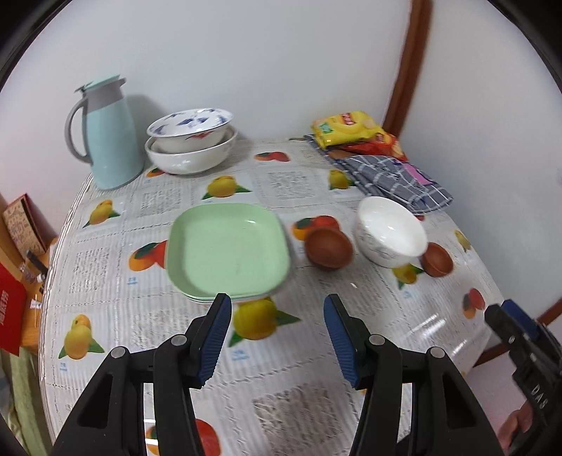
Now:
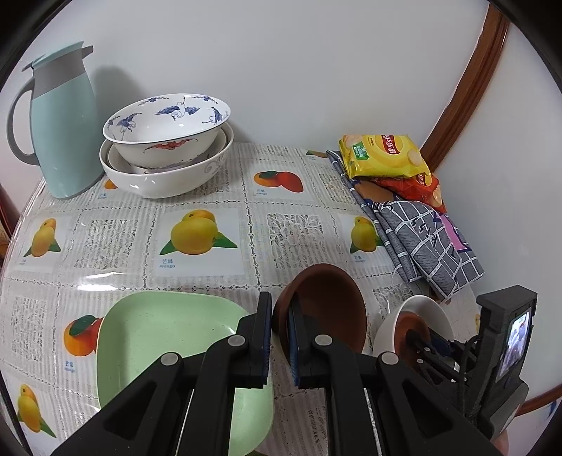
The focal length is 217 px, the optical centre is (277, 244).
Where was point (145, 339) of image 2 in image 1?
[199, 238]
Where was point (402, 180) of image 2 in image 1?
[365, 143]
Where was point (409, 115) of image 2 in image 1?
[363, 96]
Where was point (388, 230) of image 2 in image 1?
[355, 172]
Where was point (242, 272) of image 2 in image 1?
[258, 202]
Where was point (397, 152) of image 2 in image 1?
[354, 122]
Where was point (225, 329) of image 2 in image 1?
[252, 225]
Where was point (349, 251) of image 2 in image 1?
[328, 189]
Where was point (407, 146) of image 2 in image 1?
[362, 117]
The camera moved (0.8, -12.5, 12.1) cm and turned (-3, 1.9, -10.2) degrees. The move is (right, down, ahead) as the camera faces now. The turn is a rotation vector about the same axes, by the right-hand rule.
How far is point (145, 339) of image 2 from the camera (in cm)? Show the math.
In image 1: (199, 238)
Lens distortion: too large to triangulate
Estimated depth ~ 15.0 cm
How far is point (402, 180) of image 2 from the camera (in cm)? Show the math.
In image 1: (365, 143)
Lens distortion: too large to triangulate
Estimated depth ~ 38.8 cm
